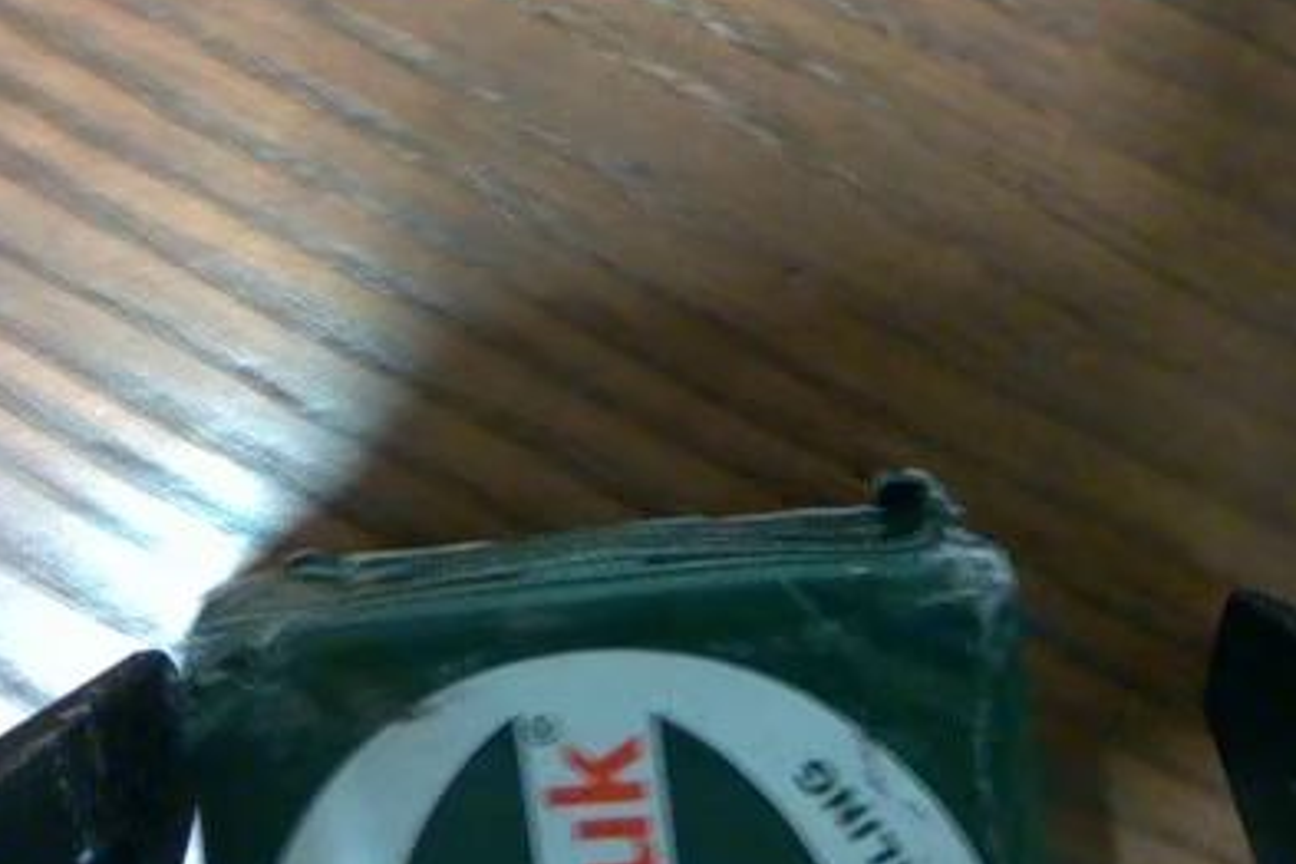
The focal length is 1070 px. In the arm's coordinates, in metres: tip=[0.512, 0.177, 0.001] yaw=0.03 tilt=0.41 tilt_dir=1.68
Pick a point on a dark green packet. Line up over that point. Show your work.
Dark green packet: pixel (664, 723)
Where the gripper would land: (664, 721)
Gap right in the image ≈ 0.001 m
Gap up in the image ≈ 0.008 m
Image right, in the arm's axes = (cos(yaw), sin(yaw)) = (cos(0.03), sin(0.03)) = (1.000, 0.030)
Image up, in the arm's axes = (-sin(yaw), cos(yaw)) = (-0.030, 1.000)
Move = gap right × image right + gap up × image up = 0.001 × (1.000, 0.030) + 0.008 × (-0.030, 1.000) = (0.001, 0.008) m
Goal = tip + move = (0.512, 0.177) + (0.001, 0.008) = (0.513, 0.185) m
Length of the move = √(0.001² + 0.008²) = 0.008 m
Lined up already (within 0.02 m)? 0.008 < 0.02, so yes
